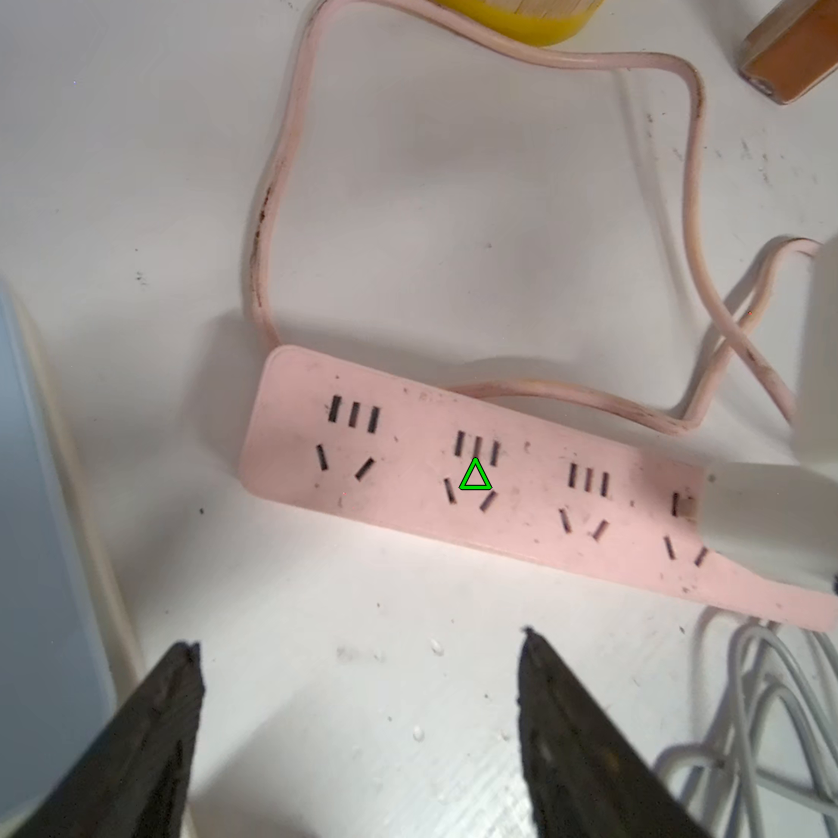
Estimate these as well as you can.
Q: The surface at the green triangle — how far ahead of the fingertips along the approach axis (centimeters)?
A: 7.0
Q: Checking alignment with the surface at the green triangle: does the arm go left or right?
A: right
